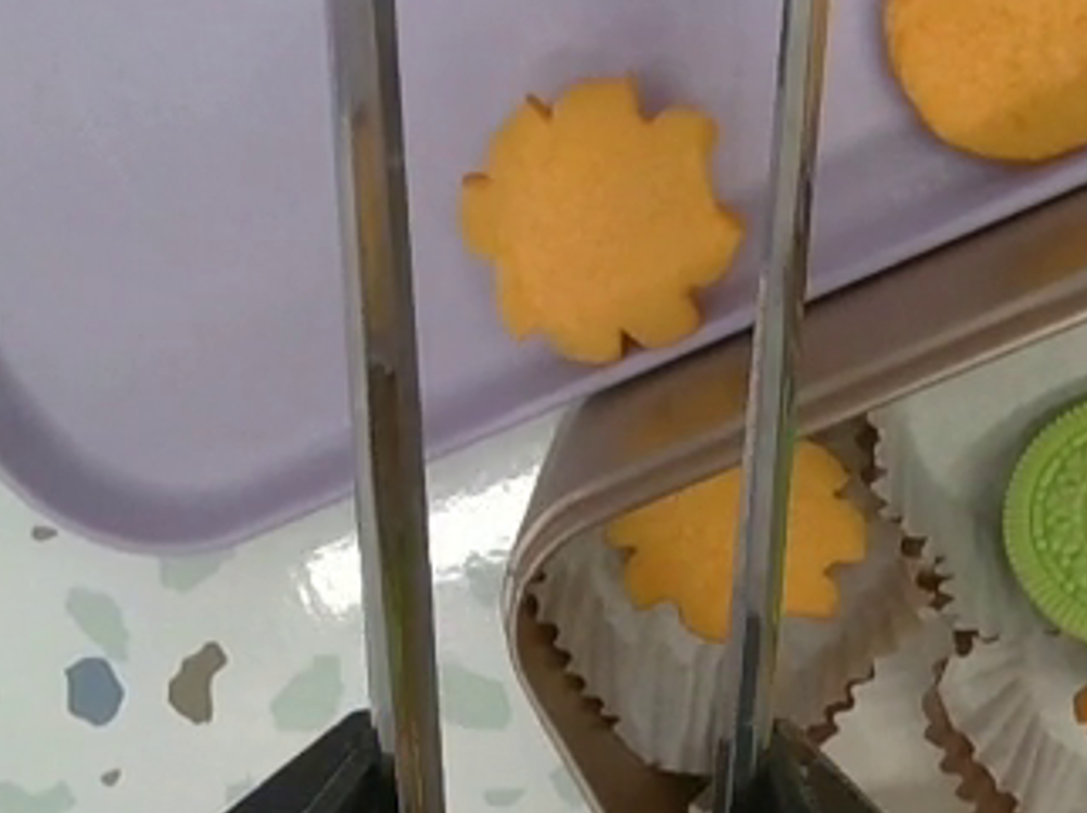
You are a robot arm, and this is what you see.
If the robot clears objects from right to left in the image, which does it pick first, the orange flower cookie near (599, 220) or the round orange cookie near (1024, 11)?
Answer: the round orange cookie
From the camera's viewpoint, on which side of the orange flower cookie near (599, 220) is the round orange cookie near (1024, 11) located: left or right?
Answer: right
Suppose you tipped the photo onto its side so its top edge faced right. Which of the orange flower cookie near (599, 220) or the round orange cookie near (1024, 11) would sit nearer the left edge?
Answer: the orange flower cookie
